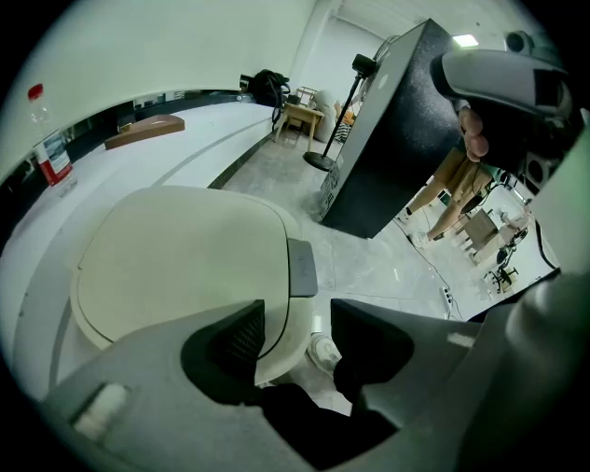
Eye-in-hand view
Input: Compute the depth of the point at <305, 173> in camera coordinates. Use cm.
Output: From the lens, the point at <305, 173> is about 116 centimeters away.
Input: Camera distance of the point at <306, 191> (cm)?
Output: From the lens, the point at <306, 191> is about 98 centimeters away.
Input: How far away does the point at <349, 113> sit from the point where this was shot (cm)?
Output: Seen from the camera, the point at <349, 113> lies at a depth of 238 centimeters.
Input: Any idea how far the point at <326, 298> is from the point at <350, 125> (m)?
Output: The 3D distance between the point at <326, 298> and the point at <350, 125> comes to 3.24 meters.
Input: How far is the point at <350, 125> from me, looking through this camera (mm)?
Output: Seen from the camera, the point at <350, 125> lies at a depth of 2321 millimeters.
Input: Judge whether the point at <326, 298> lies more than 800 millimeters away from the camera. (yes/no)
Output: no
